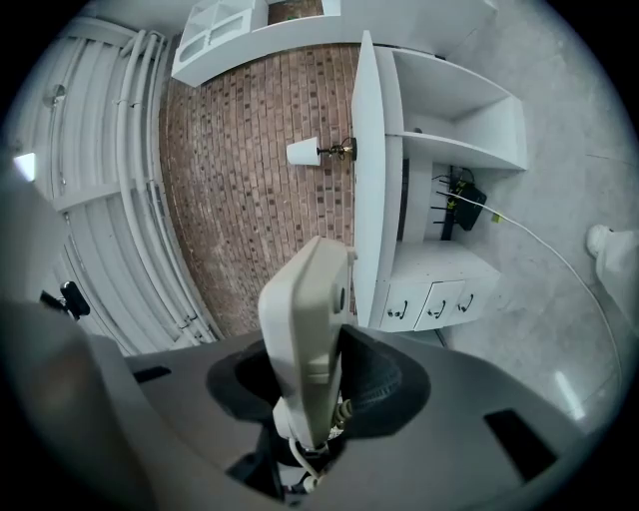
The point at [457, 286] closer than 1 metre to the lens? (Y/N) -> Y
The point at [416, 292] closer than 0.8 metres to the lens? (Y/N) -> Y
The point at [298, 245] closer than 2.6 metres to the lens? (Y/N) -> Y
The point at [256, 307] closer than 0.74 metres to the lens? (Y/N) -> N
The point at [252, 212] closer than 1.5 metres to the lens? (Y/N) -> Y
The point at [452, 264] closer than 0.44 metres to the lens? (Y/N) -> N
